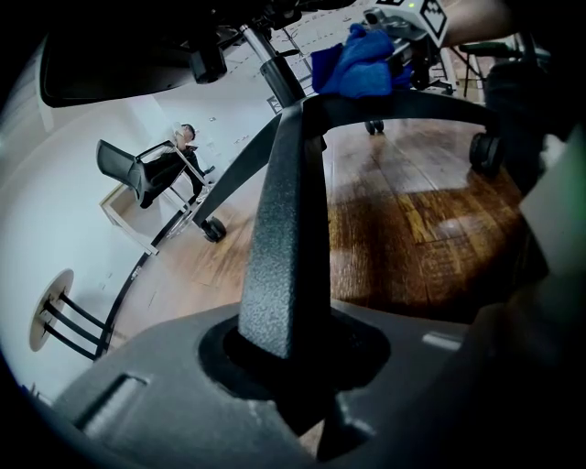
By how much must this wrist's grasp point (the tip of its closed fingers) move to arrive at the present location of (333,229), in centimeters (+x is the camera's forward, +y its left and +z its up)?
(8.8, -5.1, 5.8)

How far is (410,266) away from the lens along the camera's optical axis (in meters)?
0.11

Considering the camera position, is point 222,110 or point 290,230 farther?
point 222,110

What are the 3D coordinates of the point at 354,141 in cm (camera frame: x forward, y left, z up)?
(39.2, -20.4, 30.4)

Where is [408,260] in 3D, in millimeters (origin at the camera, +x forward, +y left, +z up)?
(118, -119, -29)

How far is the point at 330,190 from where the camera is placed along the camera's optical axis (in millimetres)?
268

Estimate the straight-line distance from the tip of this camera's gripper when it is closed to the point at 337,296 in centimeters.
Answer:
4.7

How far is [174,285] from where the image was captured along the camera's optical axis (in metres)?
0.35

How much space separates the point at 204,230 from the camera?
0.34 meters

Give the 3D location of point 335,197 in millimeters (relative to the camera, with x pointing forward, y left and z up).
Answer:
(246, -78, 65)

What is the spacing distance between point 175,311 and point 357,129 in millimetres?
875

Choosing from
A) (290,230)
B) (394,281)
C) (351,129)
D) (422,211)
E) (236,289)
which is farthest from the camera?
(351,129)

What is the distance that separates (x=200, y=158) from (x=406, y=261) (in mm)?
3270

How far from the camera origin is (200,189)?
3.776ft

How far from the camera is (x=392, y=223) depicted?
0.508ft

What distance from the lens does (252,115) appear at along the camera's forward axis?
110.48 inches

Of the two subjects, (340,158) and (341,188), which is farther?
(340,158)

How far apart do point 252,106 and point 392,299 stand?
425.1 cm

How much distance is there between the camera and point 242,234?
0.33 meters

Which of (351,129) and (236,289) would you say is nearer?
(236,289)

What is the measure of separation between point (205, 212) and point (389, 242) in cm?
34.1

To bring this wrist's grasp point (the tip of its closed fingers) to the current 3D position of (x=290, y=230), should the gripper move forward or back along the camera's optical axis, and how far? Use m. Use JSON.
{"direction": "back", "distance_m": 0.036}

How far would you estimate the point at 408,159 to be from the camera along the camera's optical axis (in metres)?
0.21

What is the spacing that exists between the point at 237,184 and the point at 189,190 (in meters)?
2.51

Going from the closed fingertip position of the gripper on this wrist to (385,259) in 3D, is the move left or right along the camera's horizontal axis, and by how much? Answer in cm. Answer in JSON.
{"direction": "right", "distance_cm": 9.1}

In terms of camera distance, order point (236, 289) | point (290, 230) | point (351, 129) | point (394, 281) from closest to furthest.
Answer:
point (290, 230)
point (394, 281)
point (236, 289)
point (351, 129)

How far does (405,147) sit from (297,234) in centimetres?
37.5
